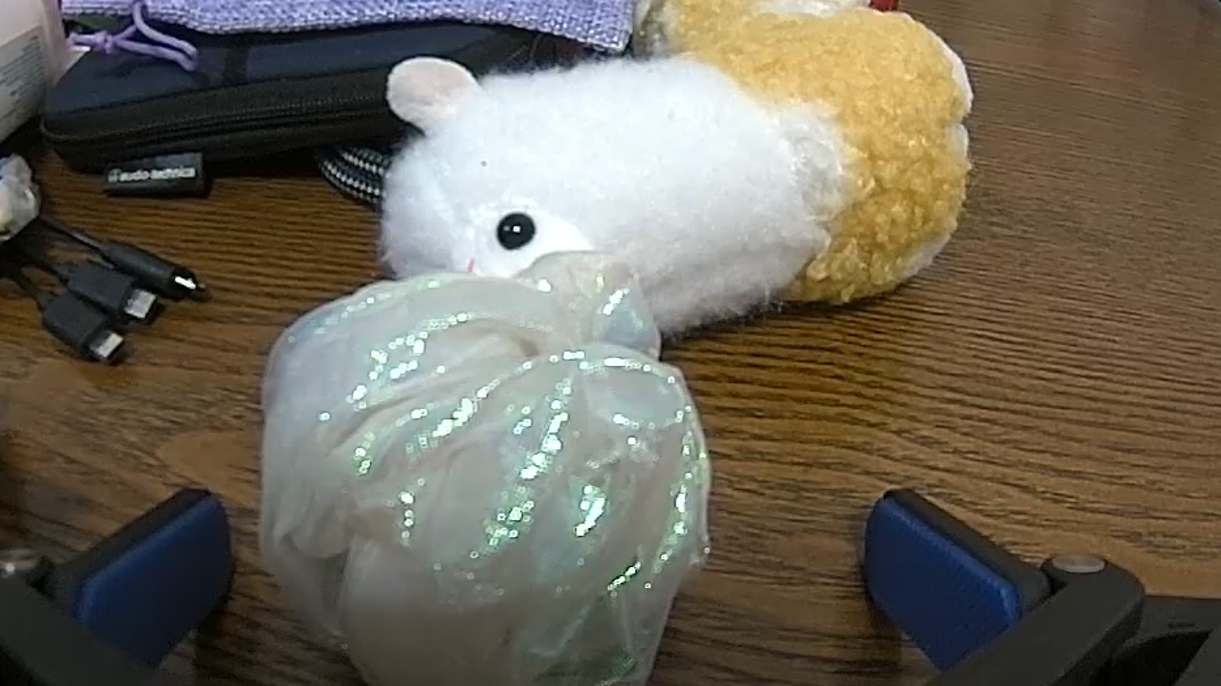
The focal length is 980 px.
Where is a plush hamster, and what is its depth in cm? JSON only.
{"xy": [785, 148], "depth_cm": 17.4}
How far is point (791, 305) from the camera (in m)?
0.202
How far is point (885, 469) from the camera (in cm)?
16.7
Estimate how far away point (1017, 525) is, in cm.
15.6
